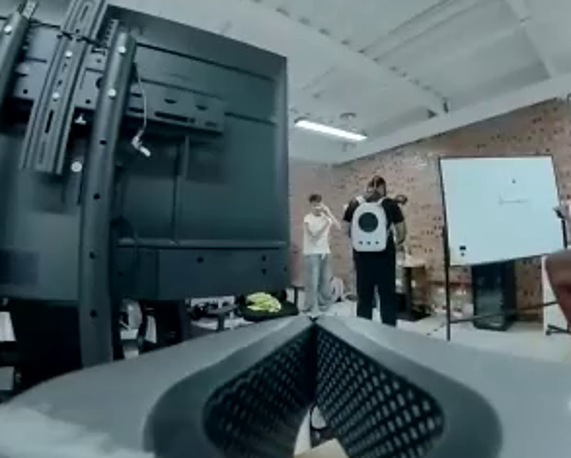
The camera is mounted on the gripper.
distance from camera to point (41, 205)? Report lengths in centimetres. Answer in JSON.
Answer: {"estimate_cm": 45}
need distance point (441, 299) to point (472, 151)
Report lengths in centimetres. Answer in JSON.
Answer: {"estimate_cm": 186}
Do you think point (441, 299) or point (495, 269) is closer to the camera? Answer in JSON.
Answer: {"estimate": "point (495, 269)"}
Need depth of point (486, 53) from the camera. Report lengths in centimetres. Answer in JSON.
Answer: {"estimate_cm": 220}
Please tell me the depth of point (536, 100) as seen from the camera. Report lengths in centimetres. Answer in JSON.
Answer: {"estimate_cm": 233}
